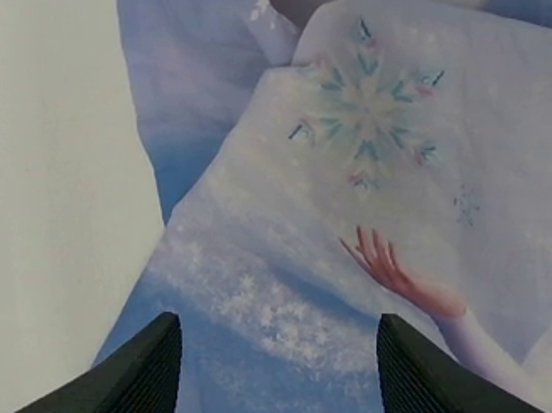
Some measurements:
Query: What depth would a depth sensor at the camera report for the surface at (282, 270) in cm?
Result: Around 34.0cm
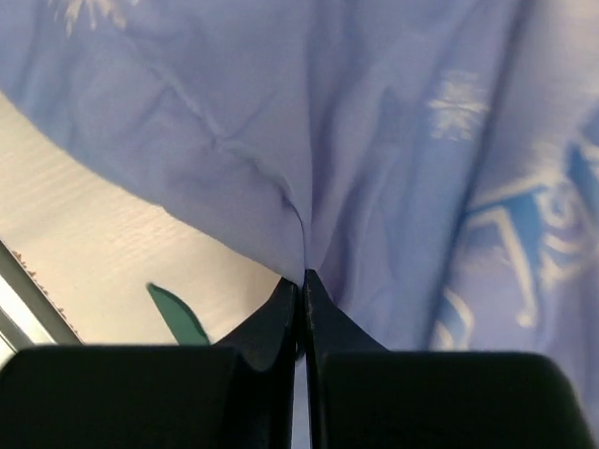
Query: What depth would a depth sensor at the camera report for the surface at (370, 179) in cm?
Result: Around 18.1cm
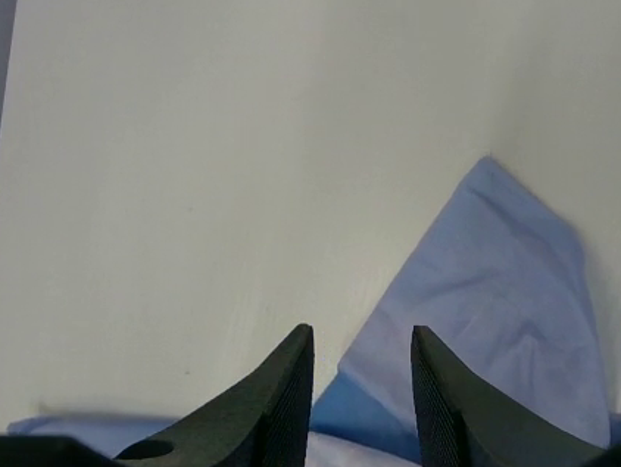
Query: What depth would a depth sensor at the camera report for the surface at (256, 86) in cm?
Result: Around 35.4cm
